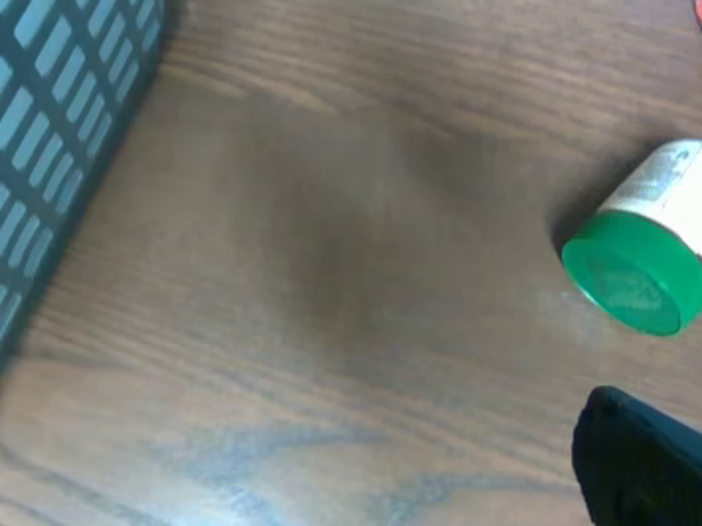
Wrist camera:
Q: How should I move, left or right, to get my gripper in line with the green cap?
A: Right
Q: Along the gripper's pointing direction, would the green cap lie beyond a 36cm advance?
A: No
